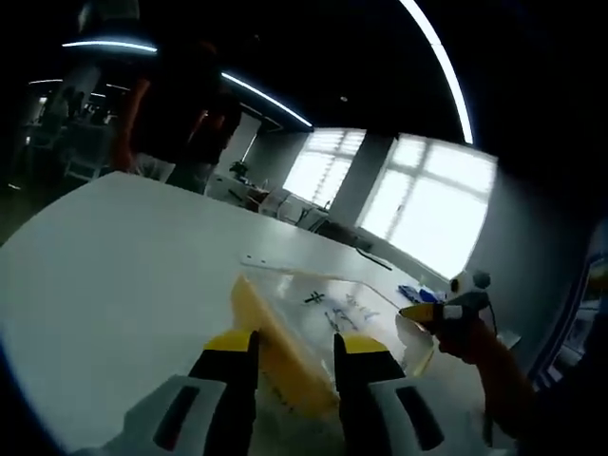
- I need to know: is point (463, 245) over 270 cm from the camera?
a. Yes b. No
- b
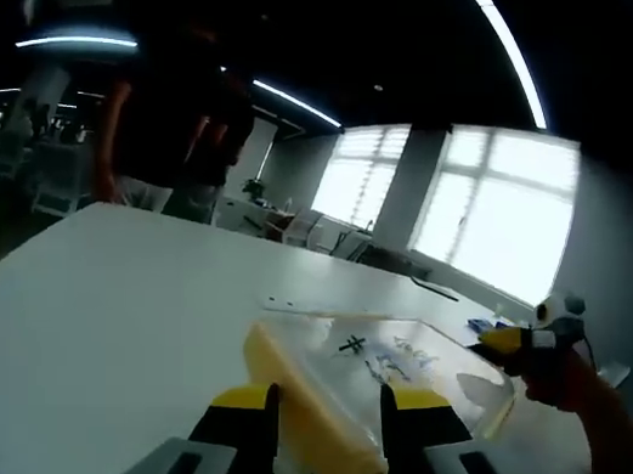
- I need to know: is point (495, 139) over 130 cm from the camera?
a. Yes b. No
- a
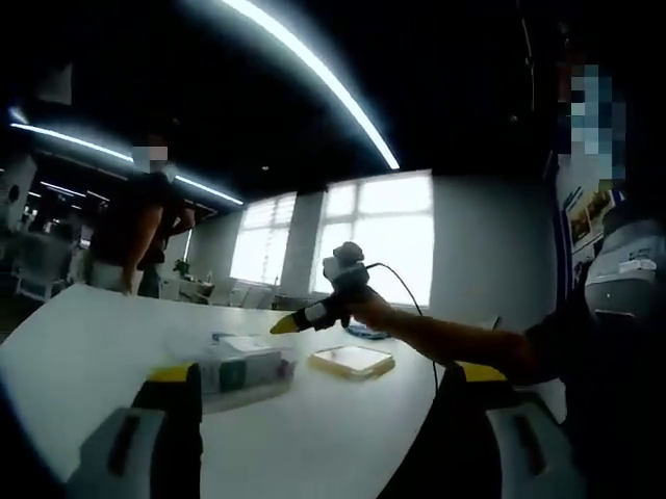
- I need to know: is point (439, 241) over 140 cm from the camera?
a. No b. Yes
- b
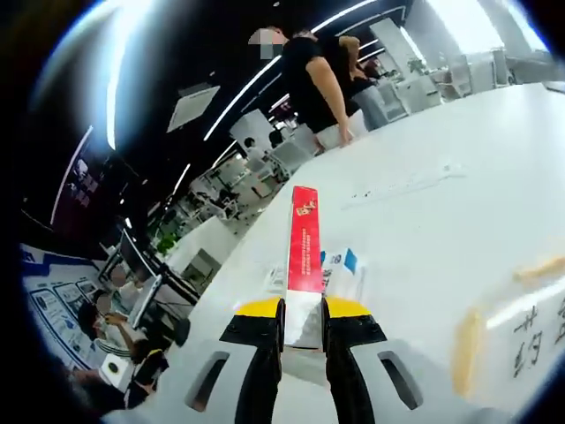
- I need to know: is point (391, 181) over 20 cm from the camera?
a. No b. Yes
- b
